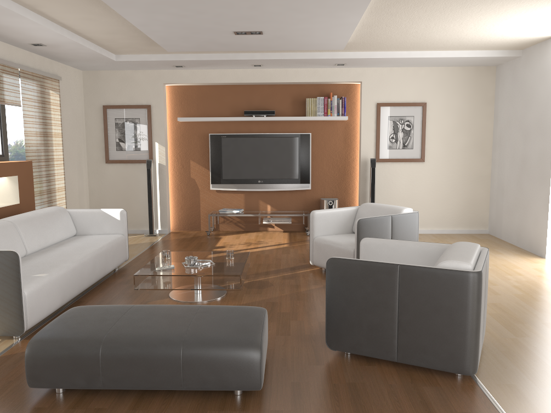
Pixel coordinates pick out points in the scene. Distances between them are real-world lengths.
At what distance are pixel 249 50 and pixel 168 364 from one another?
4318 mm

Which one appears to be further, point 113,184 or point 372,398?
point 113,184

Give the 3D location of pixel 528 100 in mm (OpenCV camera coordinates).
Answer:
(3235, -1355, 6220)

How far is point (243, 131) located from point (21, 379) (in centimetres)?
538

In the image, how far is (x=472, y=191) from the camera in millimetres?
7432

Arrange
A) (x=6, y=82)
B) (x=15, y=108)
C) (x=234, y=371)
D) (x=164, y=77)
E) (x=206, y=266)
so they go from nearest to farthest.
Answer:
(x=234, y=371)
(x=206, y=266)
(x=6, y=82)
(x=15, y=108)
(x=164, y=77)

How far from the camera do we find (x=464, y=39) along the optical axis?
571 cm

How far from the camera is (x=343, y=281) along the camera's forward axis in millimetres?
3045

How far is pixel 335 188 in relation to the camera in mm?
7732

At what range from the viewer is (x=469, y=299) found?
2720 millimetres

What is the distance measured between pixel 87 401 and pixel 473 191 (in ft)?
21.0

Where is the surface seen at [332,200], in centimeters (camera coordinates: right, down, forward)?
(87, -10, 745)

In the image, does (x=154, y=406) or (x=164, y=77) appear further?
(x=164, y=77)

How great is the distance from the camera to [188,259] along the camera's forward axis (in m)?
4.32

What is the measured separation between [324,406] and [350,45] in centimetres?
466

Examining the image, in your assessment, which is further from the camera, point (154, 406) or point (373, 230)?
point (373, 230)

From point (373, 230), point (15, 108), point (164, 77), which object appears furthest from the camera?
point (164, 77)

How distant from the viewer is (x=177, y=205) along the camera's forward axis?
7.84m

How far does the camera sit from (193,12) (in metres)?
4.22

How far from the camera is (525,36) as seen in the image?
221 inches

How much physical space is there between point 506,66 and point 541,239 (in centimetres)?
256

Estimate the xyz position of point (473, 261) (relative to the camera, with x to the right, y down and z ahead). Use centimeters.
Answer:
(116, 32, 285)

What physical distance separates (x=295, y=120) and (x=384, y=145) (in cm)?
140
